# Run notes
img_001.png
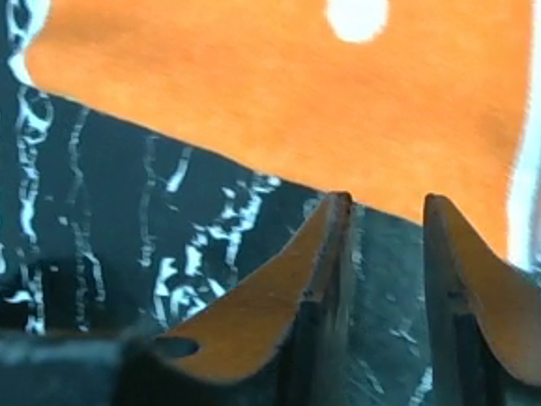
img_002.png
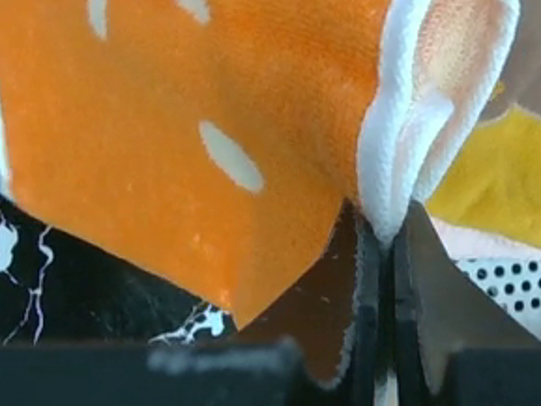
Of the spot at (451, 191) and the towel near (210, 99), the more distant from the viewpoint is the spot at (451, 191).
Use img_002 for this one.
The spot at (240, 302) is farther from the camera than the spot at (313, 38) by 4.9 centimetres.
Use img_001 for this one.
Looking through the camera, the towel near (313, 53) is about 26.6 centimetres away.
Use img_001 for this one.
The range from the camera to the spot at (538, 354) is 7.0 centimetres.
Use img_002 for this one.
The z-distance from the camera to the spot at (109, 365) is 3.6 centimetres.
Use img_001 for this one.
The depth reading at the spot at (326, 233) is 12.4 centimetres.
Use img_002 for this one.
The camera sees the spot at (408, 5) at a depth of 11.6 centimetres.
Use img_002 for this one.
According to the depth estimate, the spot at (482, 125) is 28.5 centimetres from the camera.
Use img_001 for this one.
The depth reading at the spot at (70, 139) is 39.4 centimetres.
